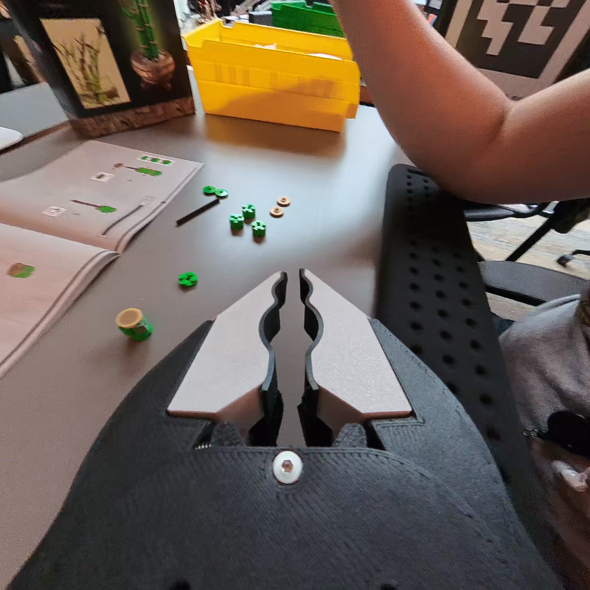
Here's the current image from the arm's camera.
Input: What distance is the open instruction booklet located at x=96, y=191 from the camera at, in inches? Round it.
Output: Approx. 12 in
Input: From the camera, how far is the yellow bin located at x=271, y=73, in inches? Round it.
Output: Approx. 16 in
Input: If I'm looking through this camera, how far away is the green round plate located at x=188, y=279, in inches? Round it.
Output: Approx. 9 in
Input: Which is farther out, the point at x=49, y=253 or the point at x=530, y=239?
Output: The point at x=530, y=239
